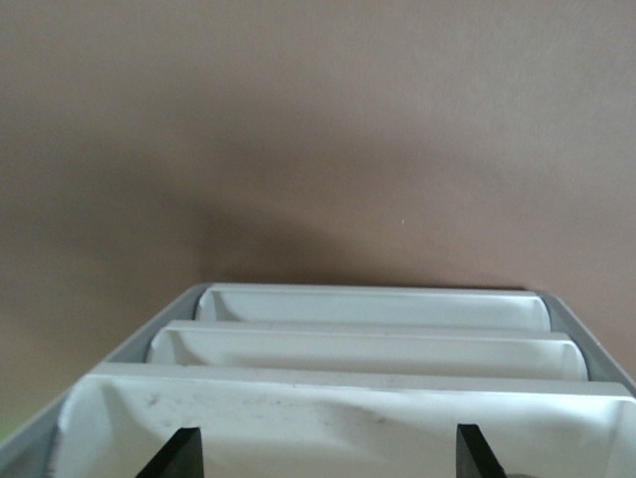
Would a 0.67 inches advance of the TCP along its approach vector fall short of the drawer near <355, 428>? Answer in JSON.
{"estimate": true}
